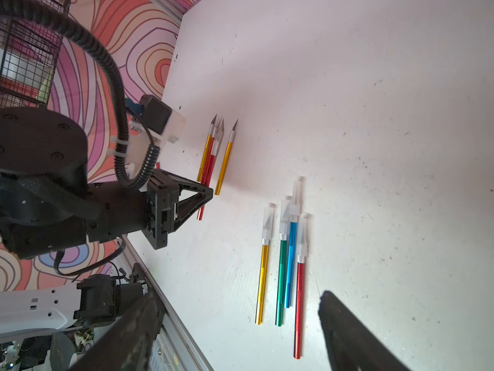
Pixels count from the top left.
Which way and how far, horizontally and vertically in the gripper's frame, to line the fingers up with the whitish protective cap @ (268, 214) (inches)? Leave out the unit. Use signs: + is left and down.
(-1.6, 3.0)
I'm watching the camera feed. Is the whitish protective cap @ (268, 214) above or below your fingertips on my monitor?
Above
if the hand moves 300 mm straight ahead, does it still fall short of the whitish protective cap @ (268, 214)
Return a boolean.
False
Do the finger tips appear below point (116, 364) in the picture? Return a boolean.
False
